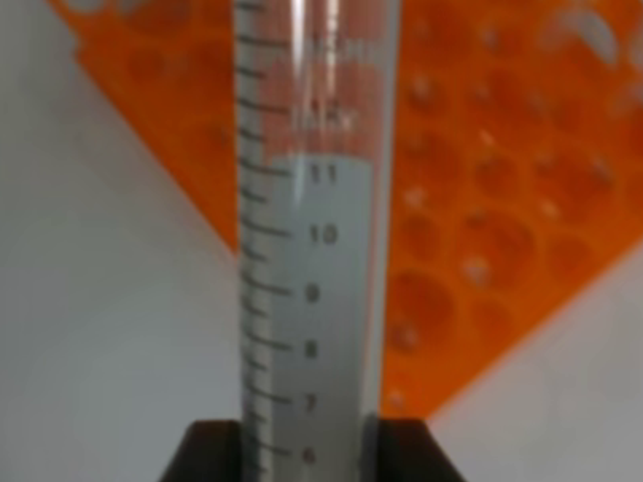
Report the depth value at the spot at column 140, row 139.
The spot at column 140, row 139 appears at a camera distance of 37.9 centimeters.
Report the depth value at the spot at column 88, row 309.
The spot at column 88, row 309 appears at a camera distance of 36.0 centimeters.
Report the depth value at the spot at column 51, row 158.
The spot at column 51, row 158 appears at a camera distance of 37.6 centimeters.
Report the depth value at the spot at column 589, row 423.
The spot at column 589, row 423 appears at a camera distance of 35.7 centimeters.
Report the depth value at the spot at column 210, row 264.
The spot at column 210, row 264 appears at a camera distance of 36.8 centimeters.
